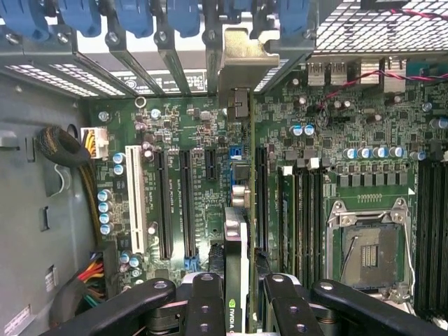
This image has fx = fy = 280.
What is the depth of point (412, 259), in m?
0.24
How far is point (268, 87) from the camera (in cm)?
20.1
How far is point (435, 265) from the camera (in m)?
0.24
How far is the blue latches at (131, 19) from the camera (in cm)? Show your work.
Physical size ~ 1.2 cm
Opposite edges: (118, 19), (152, 19)
Size in the image = 152 - 118 = 34 px
Distance from the camera = focal length * physical size / size in the image = 280 * 1.2 / 34 = 9.9 cm
